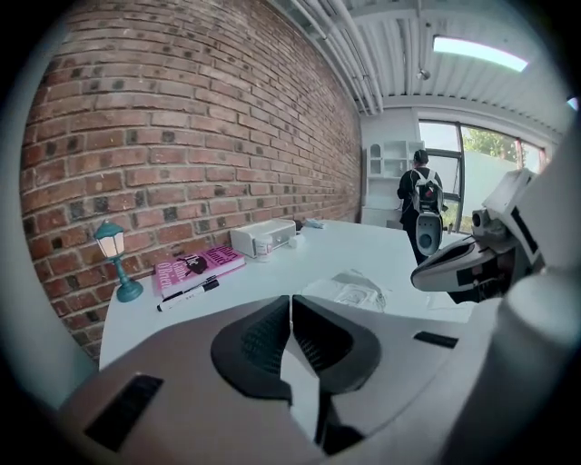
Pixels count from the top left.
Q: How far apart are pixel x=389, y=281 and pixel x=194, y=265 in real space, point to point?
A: around 51.1 cm
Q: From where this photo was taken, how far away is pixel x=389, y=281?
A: around 28.9 cm
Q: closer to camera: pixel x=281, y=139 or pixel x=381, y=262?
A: pixel x=381, y=262
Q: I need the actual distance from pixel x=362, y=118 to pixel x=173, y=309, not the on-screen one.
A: around 344.6 cm
